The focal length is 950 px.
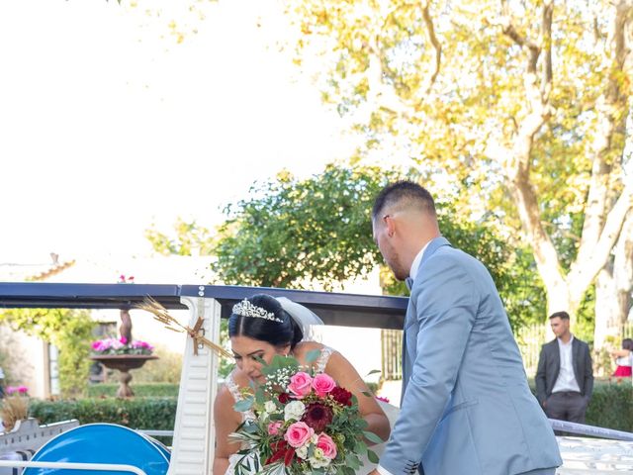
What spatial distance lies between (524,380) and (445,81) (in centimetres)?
1678

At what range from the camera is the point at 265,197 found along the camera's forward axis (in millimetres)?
13234

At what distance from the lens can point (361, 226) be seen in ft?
41.8

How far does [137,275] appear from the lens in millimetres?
37000

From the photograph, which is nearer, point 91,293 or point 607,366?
point 91,293

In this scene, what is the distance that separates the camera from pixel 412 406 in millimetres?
2742

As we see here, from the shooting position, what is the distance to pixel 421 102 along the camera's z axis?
16.2 meters

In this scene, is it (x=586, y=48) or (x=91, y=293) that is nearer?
(x=91, y=293)

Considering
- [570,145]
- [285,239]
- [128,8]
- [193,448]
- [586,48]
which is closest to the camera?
[193,448]

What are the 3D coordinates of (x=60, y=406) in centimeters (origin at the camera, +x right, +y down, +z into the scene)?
(-351, 231, 1298)

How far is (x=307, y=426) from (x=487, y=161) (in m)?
17.6

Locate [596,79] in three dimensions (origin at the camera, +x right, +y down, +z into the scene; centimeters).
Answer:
(478, -269, 1612)

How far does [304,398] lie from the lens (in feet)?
9.78

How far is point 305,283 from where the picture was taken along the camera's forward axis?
42.6 ft

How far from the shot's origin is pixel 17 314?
21.1 m

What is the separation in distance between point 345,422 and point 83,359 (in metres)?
27.0

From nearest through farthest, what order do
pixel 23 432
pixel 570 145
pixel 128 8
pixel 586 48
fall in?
pixel 23 432
pixel 128 8
pixel 586 48
pixel 570 145

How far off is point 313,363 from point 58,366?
2663 cm

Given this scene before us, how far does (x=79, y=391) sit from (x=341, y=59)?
1486 cm

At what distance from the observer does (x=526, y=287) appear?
2577 centimetres

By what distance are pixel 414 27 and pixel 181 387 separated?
16645 millimetres

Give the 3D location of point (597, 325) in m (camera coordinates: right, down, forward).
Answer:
(7.00, 2.18, 23.52)

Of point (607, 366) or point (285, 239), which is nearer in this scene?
point (285, 239)
